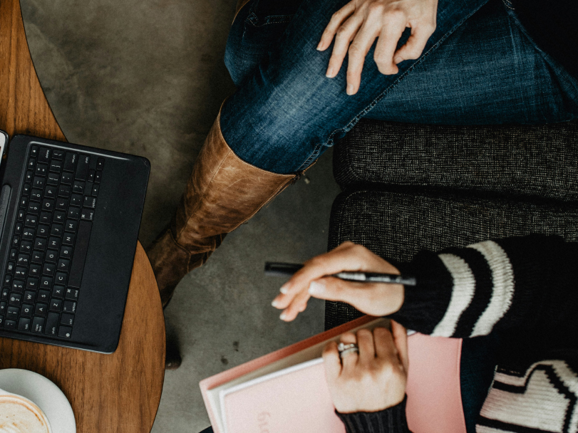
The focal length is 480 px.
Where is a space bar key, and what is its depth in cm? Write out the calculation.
Location: (79, 254)
Endpoints: (73, 287), (85, 221)
Size in the image = √((85 - 73)² + (287 - 221)²) = 67 px
Physical size ≈ 8.2 cm
Depth = focal length × physical size / size in the image = 480 × 8.2 / 67 = 58.7 cm
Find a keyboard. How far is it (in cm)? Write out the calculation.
Location: (50, 242)
Endpoints: (31, 333), (68, 149)
Size in the image = √((68 - 31)² + (333 - 149)²) = 188 px
Physical size ≈ 23.0 cm
Depth = focal length × physical size / size in the image = 480 × 23.0 / 188 = 58.7 cm
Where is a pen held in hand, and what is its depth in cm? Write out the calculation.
Location: (342, 275)
Endpoints: (264, 267), (416, 281)
Size in the image = √((416 - 264)² + (281 - 267)²) = 153 px
Physical size ≈ 15.8 cm
Depth = focal length × physical size / size in the image = 480 × 15.8 / 153 = 49.6 cm
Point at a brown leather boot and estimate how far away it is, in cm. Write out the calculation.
Location: (210, 210)
Endpoints: (157, 287), (246, 163)
Size in the image = √((246 - 157)² + (287 - 163)²) = 153 px
Physical size ≈ 25.8 cm
Depth = focal length × physical size / size in the image = 480 × 25.8 / 153 = 80.9 cm
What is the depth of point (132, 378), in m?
0.58
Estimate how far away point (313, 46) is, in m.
0.64
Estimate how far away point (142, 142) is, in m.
1.10
